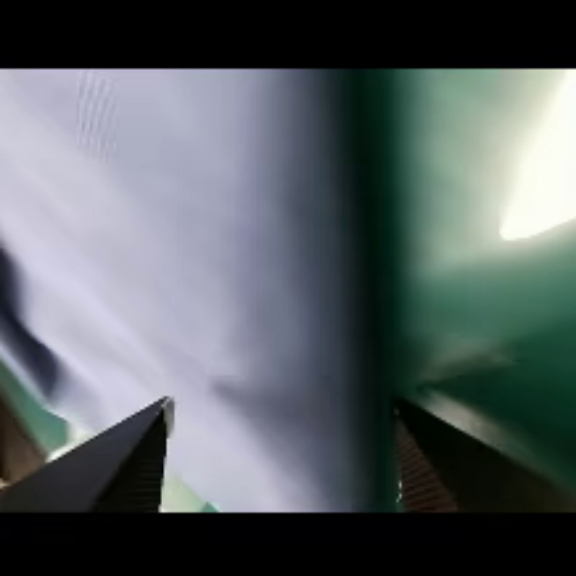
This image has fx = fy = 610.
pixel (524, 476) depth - 12.3cm
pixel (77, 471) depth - 11.3cm
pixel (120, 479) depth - 12.0cm
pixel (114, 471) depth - 11.7cm
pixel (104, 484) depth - 11.1cm
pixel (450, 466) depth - 13.5cm
